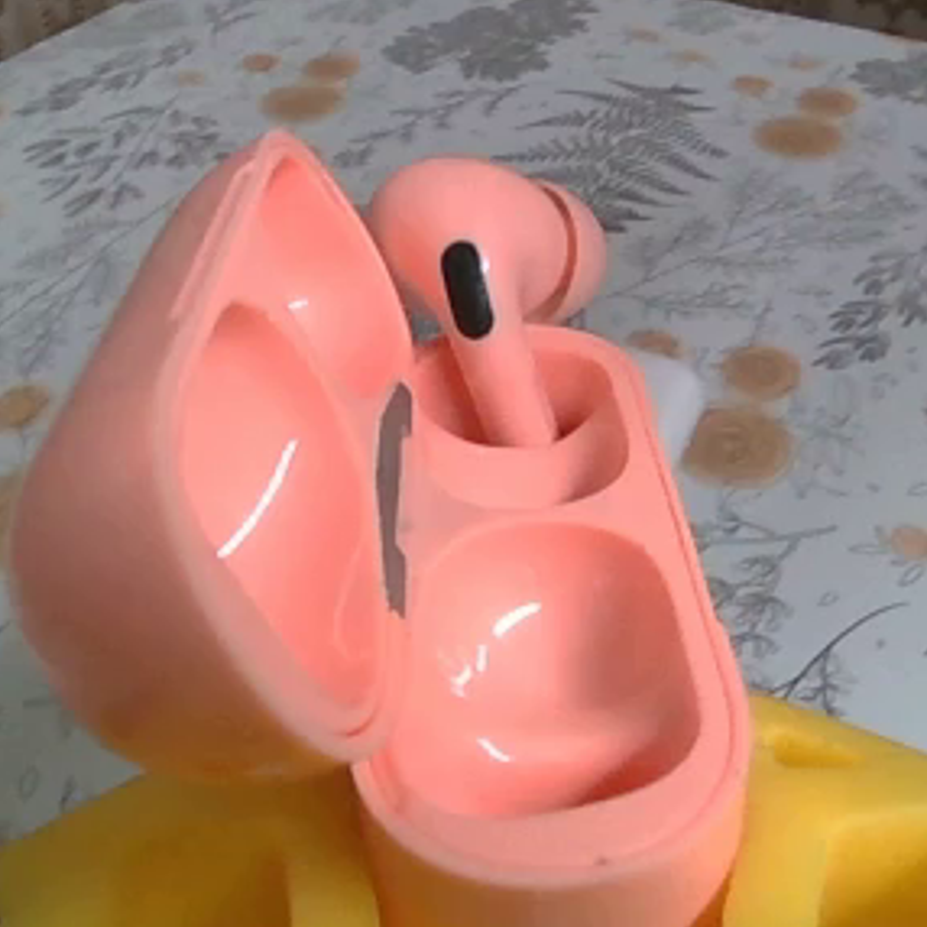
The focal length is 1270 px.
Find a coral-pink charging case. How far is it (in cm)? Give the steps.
Pixel: (280, 572)
Edges: (121, 306), (717, 897)
Span in the image = √((717 − 121)² + (897 − 306)²) = 839 px
Real span ≈ 4.4 cm
Depth = focal length × real span / span in the image = 1270 × 4.4 / 839 = 6.7 cm
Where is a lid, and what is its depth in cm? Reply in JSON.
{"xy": [209, 578], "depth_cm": 5.2}
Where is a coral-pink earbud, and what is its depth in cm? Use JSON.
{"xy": [497, 247], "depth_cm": 10.5}
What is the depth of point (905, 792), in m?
0.072
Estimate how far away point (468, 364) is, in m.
0.102
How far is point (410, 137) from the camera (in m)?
0.586
